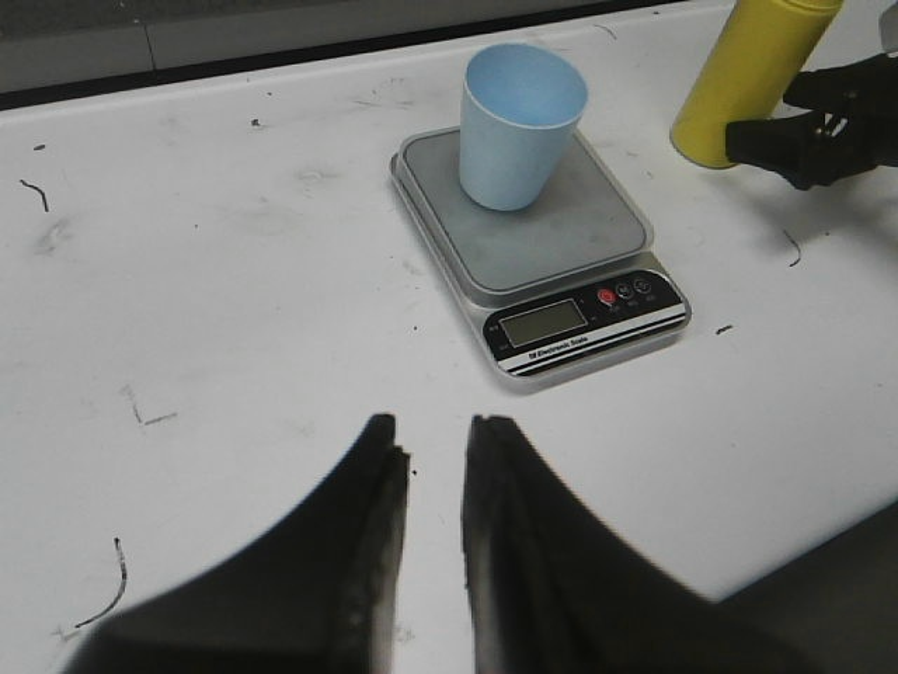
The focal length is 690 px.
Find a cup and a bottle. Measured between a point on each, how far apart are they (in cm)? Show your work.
Cup: pixel (525, 97), depth ≈ 44.6 cm
Bottle: pixel (768, 38), depth ≈ 47.6 cm
Difference across the image ≈ 17.6 cm
Depth difference = 47.6 - 44.6 = 3.0 cm
Straight-line distance = sqrt(difference across the image^2 + depth difference^2) = sqrt(17.6^2 + 3.0^2) = 17.9 cm
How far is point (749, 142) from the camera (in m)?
0.503
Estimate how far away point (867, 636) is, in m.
0.369
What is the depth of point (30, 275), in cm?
42.4
